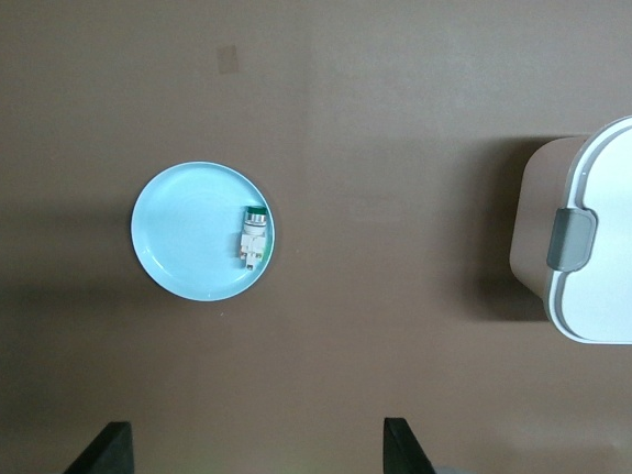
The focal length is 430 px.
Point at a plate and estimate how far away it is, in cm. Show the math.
Location: (183, 237)
Edge pixels: (130, 231), (275, 231)
Size in pixels = 275 - 130 = 145 px
Real size ≈ 18.9 cm
Distance = focal length × real size / size in pixels = 430 × 18.9 / 145 = 56.0 cm
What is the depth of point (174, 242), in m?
0.568
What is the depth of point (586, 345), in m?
0.637
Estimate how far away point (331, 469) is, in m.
0.693
